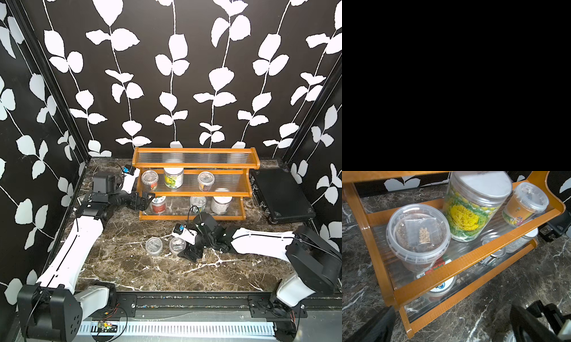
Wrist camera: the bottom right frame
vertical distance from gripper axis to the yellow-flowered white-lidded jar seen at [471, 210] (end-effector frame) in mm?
In the gripper frame, the vertical correction needed to align with the yellow-flowered white-lidded jar seen at [471, 210] is 53 mm up.
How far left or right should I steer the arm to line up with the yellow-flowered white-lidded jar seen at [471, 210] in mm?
The lateral shift required before the jaws line up with the yellow-flowered white-lidded jar seen at [471, 210] is 24 mm right.
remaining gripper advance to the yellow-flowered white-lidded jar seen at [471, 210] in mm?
Along the gripper's pointing direction, the yellow-flowered white-lidded jar seen at [471, 210] lies ahead of the fingertips by 98 mm.
